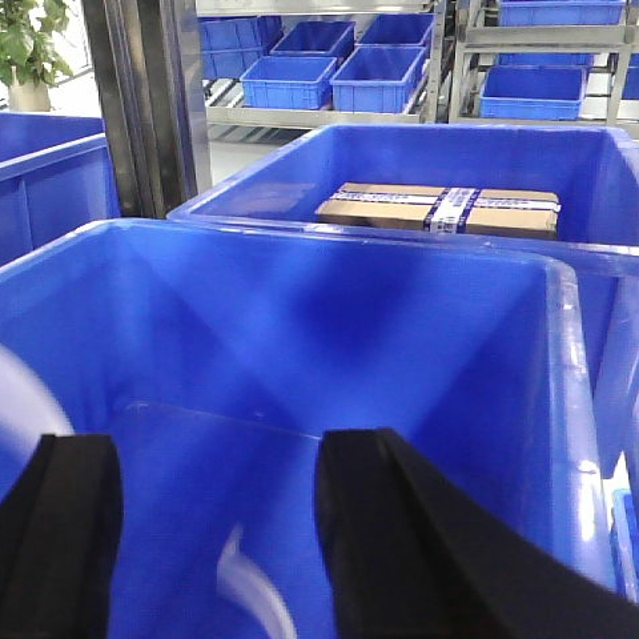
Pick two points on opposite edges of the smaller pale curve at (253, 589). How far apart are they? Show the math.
True size ~ 2.4 cm
Opposite edges: (234, 601), (269, 580)
Size in the image = sqrt((269 - 234)**2 + (601 - 580)**2) = 41 px
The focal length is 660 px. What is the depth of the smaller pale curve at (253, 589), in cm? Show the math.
Depth = focal length * true size / size in the image = 660 * 2.4 / 41 = 38.6 cm
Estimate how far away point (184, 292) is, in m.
0.494
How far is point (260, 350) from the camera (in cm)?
48.9
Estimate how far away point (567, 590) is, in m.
0.071
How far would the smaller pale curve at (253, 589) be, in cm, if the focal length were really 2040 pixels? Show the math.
Depth = focal length * true size / size in the image = 2040 * 2.4 / 41 = 119.4 cm
